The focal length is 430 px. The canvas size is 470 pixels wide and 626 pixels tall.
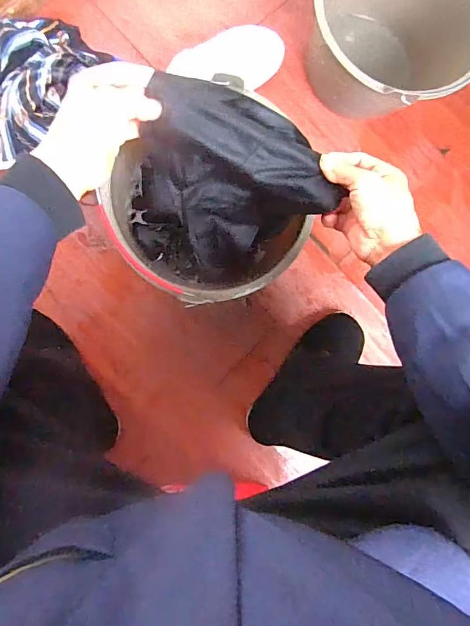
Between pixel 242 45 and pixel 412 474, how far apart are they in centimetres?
62.9

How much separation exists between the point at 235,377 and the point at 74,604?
55.0 cm

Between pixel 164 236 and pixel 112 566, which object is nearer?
pixel 112 566

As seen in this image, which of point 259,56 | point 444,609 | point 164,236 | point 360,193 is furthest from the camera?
point 259,56

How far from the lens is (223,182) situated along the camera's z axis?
49.5cm

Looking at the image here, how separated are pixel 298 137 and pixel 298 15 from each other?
1.349 ft

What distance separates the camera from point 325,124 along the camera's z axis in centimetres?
71.2

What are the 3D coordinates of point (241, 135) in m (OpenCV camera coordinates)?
(0.006, -0.171, 0.391)

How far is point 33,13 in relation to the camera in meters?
0.62

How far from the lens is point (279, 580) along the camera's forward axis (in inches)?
7.91

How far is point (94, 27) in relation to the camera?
64.5 cm

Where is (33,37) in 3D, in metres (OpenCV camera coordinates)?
(-0.284, -0.390, 0.558)

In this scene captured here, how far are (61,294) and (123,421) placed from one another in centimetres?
22.5

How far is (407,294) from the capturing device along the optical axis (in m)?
0.35

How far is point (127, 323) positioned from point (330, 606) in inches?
21.88

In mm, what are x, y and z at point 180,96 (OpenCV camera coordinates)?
(-51, -203, 376)

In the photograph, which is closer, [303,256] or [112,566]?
[112,566]

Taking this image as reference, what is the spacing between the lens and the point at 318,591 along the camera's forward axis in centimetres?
19.8

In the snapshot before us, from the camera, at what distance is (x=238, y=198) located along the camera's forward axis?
50.8 centimetres

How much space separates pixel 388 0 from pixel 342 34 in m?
0.09

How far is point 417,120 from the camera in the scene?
73.5 cm

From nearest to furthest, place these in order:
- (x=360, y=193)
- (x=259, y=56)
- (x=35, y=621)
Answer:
(x=35, y=621) → (x=360, y=193) → (x=259, y=56)
